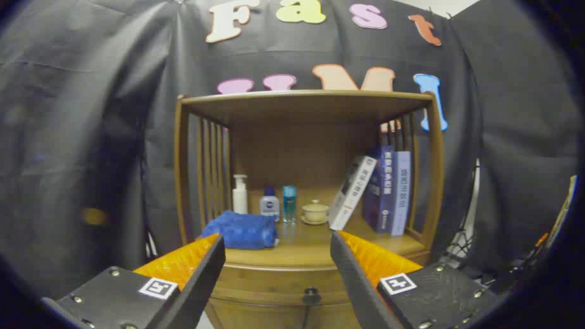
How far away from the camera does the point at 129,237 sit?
1.860ft

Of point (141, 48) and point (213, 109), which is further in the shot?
point (141, 48)

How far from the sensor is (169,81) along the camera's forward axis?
0.707 metres

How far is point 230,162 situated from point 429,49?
3.772ft

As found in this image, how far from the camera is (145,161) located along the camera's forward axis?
677 millimetres

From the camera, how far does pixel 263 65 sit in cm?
74.4

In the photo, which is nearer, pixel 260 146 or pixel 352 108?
pixel 352 108

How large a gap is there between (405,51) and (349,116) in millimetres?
592

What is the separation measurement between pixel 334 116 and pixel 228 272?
1.787 feet

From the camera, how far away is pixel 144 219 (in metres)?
0.638

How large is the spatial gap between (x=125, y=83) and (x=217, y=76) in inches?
15.49

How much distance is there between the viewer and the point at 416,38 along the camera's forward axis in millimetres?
727

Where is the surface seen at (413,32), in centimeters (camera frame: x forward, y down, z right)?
(72.3, -76.6, 65.0)

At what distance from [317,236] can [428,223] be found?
0.949ft

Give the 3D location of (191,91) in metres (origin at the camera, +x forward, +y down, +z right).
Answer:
(0.742, -0.347, -0.417)

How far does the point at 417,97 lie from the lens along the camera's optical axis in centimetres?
37.6

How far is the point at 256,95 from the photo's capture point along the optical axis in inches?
15.23

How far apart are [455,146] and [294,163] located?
0.783 meters

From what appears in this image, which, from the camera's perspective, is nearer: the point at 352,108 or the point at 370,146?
the point at 352,108

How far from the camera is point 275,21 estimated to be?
722 millimetres

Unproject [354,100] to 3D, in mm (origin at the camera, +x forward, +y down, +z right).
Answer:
(427, -159, 140)

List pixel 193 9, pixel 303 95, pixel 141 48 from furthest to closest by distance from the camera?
pixel 193 9 > pixel 141 48 > pixel 303 95

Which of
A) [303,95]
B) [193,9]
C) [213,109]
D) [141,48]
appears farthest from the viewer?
[193,9]
